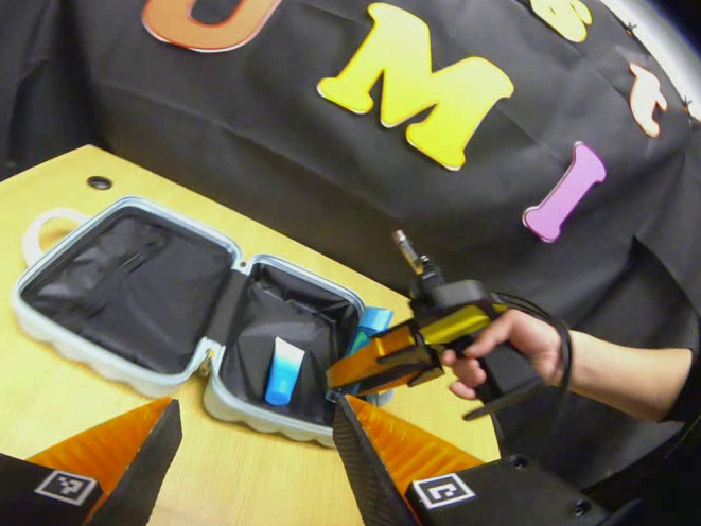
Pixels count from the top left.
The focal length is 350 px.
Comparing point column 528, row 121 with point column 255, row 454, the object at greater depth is point column 528, row 121.
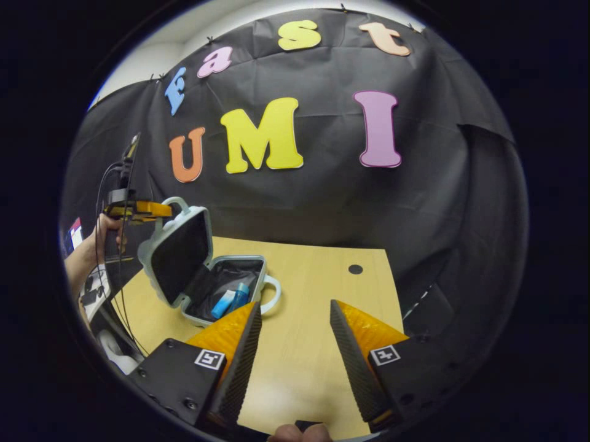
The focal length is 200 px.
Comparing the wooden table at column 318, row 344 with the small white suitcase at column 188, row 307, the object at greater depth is the small white suitcase.
